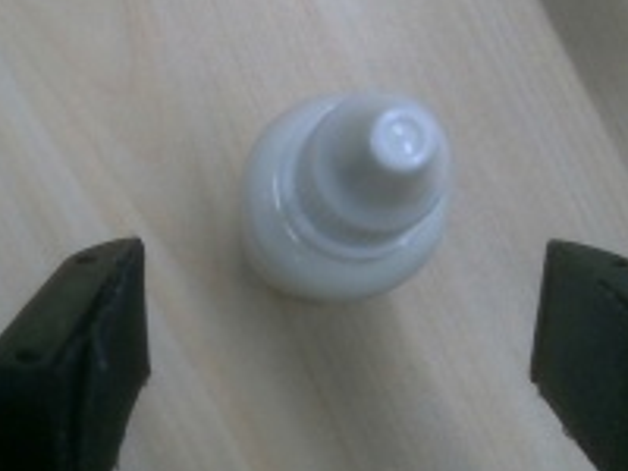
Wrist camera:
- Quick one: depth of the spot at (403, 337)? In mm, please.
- 146 mm, roughly.
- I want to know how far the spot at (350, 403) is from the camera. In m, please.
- 0.144 m from the camera.
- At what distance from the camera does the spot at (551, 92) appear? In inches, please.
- It's roughly 6.1 in from the lens.
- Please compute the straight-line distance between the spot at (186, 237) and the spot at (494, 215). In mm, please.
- I get 67 mm.
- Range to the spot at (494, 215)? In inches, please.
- That's 5.9 in.
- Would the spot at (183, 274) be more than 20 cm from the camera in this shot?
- No.
